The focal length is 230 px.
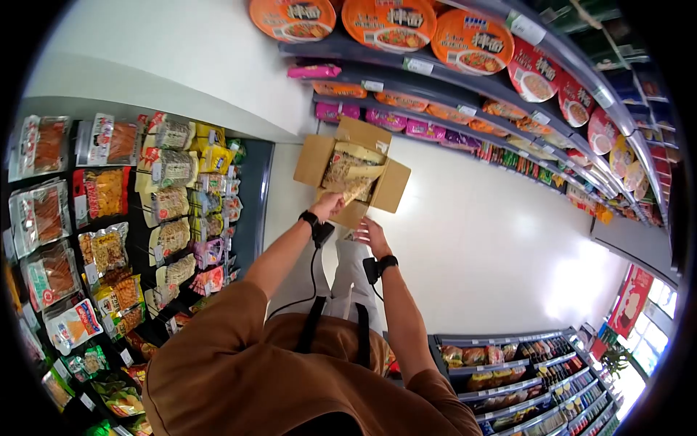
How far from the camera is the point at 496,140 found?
85.0cm

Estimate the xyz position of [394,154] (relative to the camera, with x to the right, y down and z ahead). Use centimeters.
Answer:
(35.6, -44.7, 153.2)

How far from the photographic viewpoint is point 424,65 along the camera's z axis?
412 millimetres

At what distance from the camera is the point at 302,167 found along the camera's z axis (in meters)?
0.938

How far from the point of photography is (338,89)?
708 mm

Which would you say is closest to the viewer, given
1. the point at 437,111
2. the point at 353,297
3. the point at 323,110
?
the point at 353,297

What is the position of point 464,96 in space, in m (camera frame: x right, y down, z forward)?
(0.394, -0.395, 0.585)

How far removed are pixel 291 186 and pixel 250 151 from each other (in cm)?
39.3

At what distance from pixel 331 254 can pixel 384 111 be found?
75.4 cm

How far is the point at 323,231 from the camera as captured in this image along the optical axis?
1.886 ft

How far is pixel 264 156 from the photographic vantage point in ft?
3.928

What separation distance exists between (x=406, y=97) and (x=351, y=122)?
25.8 centimetres

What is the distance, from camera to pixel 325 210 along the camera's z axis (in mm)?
619

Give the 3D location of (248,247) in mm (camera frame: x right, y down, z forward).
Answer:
(-591, 189, 1295)

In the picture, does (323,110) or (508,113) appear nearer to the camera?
(508,113)

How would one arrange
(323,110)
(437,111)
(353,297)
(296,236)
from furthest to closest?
(323,110) → (437,111) → (353,297) → (296,236)

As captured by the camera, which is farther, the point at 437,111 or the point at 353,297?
the point at 437,111

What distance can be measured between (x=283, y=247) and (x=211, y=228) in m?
0.734

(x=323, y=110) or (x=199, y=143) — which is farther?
(x=323, y=110)

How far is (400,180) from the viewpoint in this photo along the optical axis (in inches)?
36.26

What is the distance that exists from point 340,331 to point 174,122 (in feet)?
3.044

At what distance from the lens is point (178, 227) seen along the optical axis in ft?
2.515

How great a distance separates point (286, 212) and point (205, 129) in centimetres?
79.0
